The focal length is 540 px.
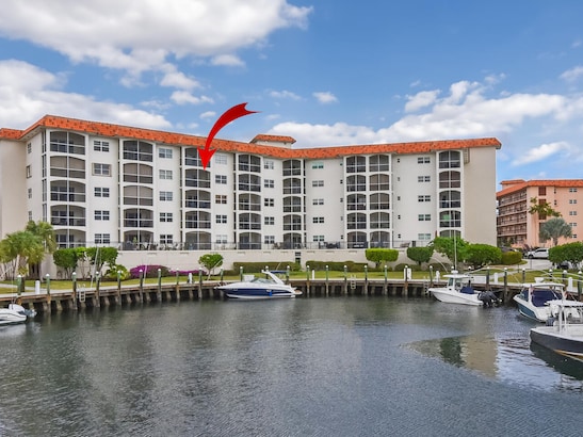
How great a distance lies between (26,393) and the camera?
20862 mm

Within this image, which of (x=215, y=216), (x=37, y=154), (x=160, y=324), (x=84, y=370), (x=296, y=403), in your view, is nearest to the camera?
(x=296, y=403)

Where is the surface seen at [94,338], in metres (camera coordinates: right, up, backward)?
(-11.96, -7.27, -32.21)

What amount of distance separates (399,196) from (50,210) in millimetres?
46179

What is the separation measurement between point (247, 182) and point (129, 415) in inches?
2300

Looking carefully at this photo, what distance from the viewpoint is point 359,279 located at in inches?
2324

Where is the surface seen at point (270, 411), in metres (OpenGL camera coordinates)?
(-0.77, -6.91, -19.19)

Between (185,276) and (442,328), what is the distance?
113 feet

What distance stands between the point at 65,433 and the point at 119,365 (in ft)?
28.7

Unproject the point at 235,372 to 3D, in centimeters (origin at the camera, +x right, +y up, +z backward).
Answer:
(-258, -701, -2441)

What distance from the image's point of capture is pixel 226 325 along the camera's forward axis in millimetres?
37109

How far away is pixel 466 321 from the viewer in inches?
1525

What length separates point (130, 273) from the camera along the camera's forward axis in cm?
5966

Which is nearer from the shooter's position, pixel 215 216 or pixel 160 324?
pixel 160 324

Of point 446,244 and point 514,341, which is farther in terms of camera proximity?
point 446,244

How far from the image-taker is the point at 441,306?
155 feet

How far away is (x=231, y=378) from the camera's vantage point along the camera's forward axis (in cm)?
2334

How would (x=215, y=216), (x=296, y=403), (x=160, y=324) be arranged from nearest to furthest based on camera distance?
(x=296, y=403), (x=160, y=324), (x=215, y=216)

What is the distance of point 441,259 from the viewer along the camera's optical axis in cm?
6919

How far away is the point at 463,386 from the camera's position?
2242cm

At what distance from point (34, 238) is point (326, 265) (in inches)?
1370

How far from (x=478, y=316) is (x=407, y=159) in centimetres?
3973

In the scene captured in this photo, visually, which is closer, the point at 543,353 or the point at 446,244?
the point at 543,353
